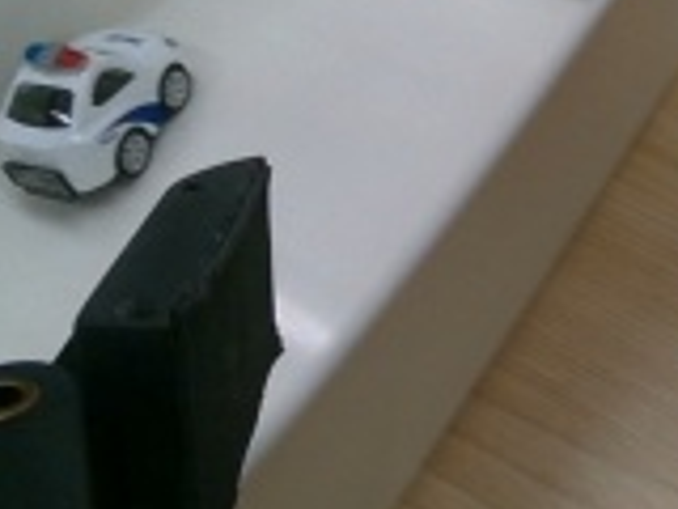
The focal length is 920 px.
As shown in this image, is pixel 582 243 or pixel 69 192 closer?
pixel 582 243

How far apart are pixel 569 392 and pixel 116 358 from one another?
0.17m

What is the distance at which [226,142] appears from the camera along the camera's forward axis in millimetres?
291

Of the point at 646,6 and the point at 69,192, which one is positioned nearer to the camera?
the point at 646,6

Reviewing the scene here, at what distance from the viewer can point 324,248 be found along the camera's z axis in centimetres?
25.9

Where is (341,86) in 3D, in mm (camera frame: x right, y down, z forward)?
(1, -53, 291)

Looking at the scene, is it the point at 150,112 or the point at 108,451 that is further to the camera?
the point at 150,112

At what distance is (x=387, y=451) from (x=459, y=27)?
16.0cm

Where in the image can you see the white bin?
(625, 31)

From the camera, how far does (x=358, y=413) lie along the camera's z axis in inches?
6.06

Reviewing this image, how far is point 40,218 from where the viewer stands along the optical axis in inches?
11.45

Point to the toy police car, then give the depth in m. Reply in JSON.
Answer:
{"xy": [91, 112], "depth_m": 0.273}

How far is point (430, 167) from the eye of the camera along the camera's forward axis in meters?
0.27

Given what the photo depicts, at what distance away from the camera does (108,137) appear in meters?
0.28

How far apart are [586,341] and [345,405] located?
0.10 meters

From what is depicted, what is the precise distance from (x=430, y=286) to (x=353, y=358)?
0.02 meters

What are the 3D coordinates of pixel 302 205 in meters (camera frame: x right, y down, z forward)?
(-0.010, -0.014, 0.270)

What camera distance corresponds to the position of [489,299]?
0.637 ft

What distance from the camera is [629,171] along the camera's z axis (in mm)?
249
